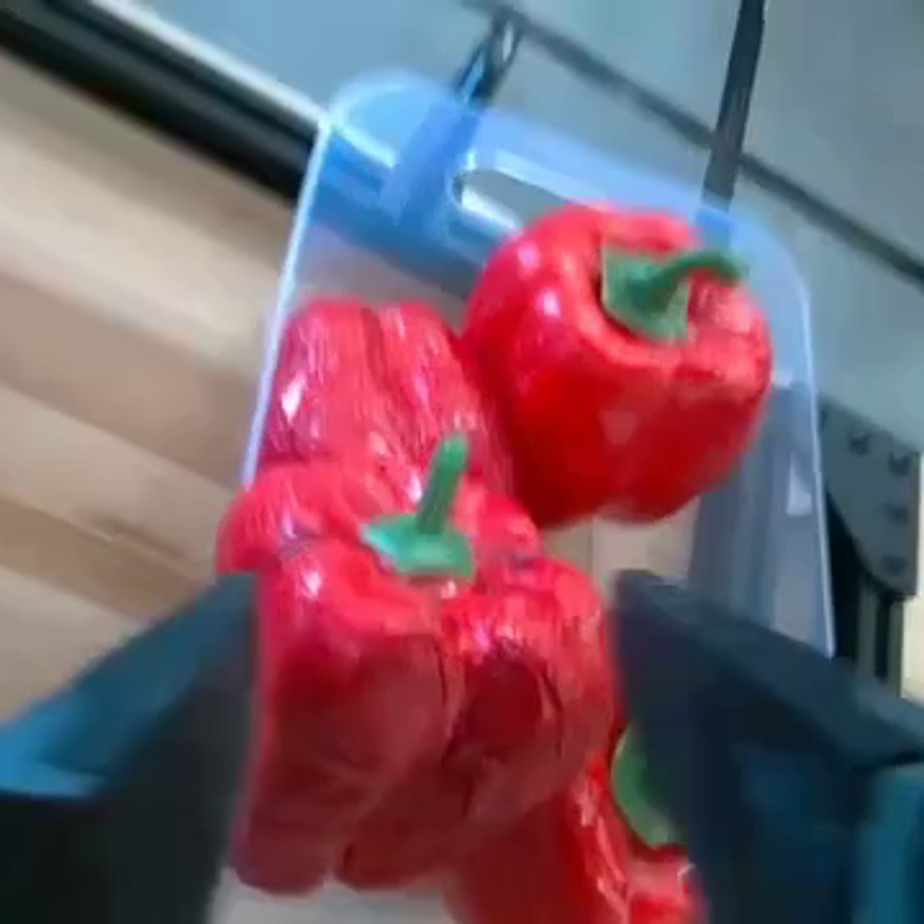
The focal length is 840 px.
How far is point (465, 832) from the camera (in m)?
0.14
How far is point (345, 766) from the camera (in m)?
0.13
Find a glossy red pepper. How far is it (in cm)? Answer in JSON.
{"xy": [378, 393], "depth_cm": 18.4}
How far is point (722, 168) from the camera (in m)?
1.72
